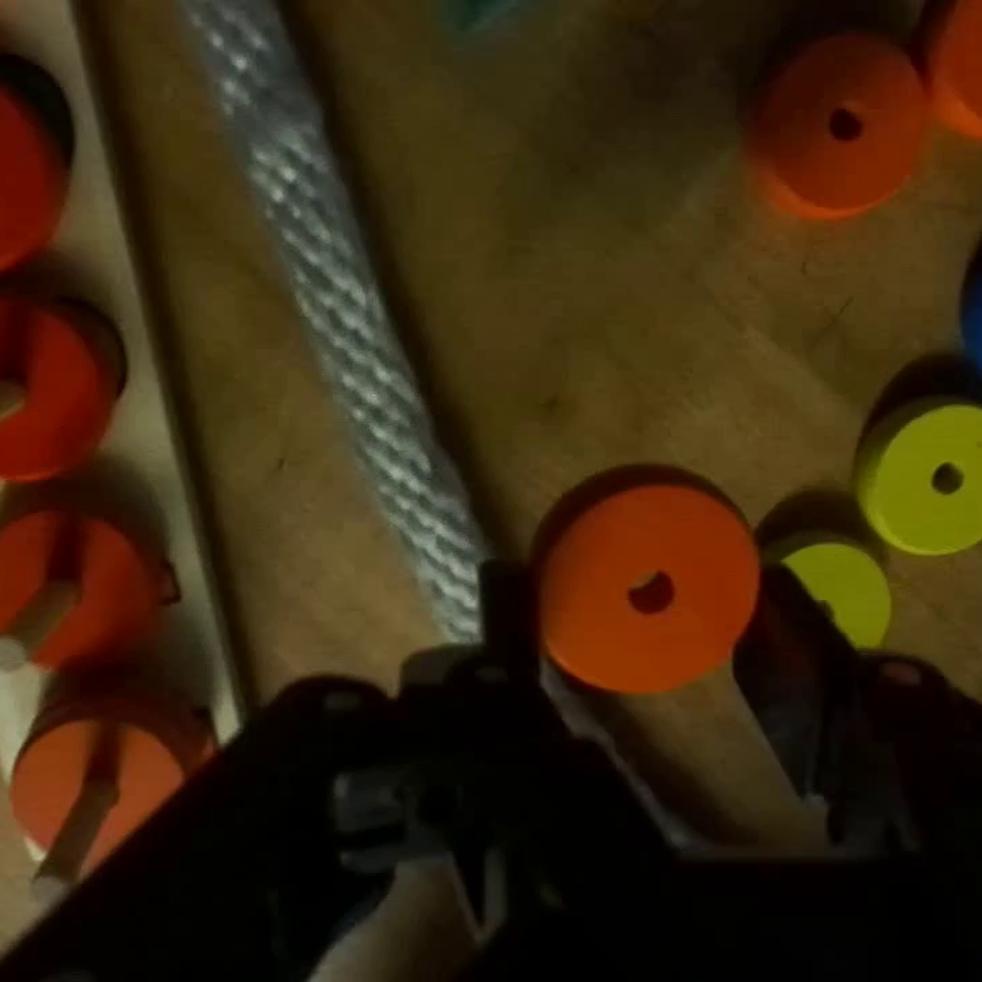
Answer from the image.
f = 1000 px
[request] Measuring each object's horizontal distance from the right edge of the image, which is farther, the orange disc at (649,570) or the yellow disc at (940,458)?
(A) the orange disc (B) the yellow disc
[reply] (A) the orange disc
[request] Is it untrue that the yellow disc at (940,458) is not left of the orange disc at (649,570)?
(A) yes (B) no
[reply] (B) no
